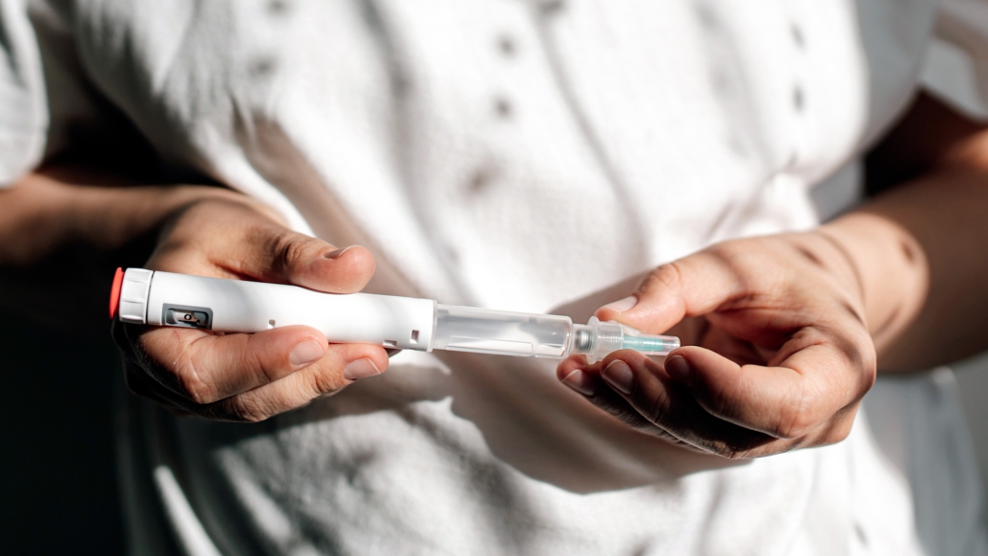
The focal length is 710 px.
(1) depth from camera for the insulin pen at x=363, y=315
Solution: 22cm
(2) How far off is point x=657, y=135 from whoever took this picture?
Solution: 26cm
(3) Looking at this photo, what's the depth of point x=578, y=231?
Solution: 26cm
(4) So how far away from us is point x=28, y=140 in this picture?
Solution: 27cm
